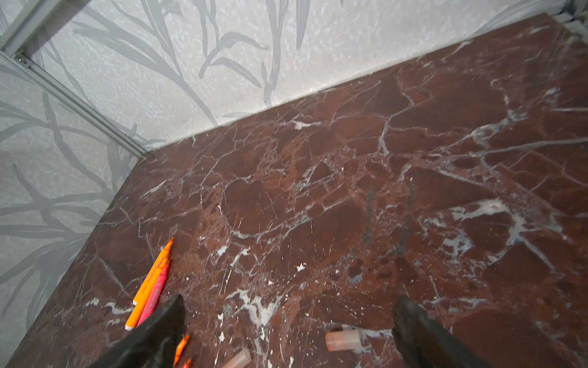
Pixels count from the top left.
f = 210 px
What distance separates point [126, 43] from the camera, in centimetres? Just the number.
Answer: 52.2
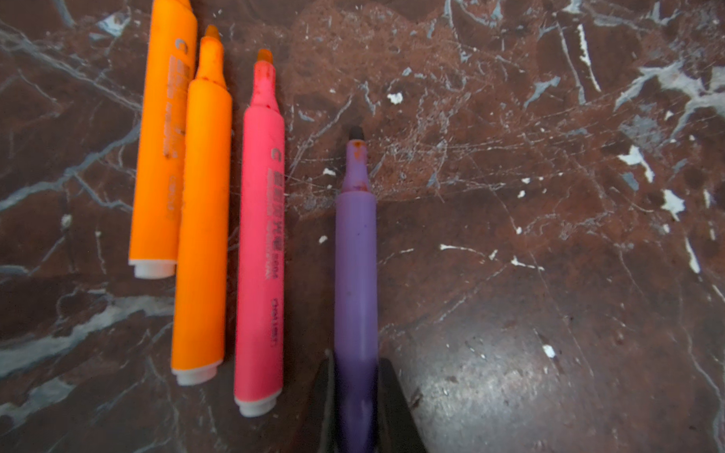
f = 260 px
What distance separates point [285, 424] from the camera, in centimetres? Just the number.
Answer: 9.6
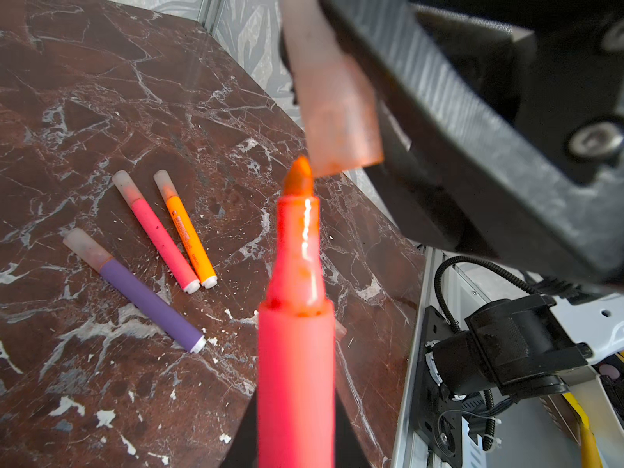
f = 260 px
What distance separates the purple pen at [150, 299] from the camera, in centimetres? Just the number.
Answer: 20.1
